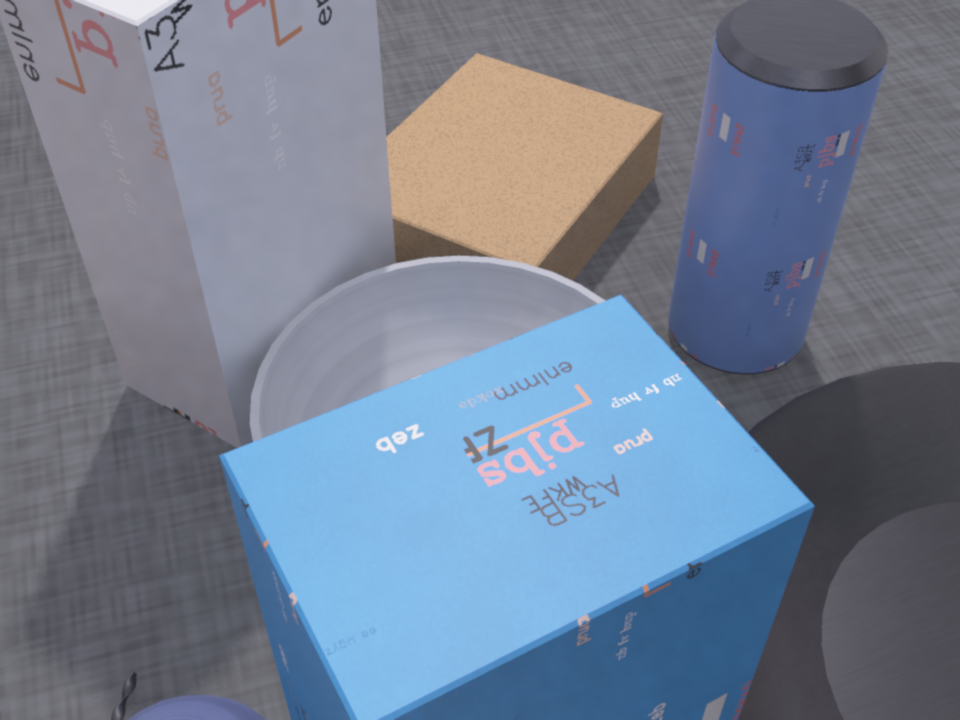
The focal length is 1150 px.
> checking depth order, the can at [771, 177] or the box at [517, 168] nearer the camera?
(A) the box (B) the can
(B) the can
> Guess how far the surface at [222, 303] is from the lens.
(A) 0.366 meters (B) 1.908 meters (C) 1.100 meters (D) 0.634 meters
(A) 0.366 meters
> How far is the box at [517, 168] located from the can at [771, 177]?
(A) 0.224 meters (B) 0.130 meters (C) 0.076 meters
(B) 0.130 meters
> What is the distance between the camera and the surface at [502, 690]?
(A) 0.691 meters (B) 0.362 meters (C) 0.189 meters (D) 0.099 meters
(C) 0.189 meters
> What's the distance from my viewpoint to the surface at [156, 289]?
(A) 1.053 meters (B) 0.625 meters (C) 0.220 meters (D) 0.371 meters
(D) 0.371 meters
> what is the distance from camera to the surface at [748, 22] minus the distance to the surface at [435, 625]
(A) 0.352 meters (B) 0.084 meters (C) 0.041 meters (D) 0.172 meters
(D) 0.172 meters
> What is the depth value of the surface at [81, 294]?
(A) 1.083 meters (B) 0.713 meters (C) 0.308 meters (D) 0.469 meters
(D) 0.469 meters
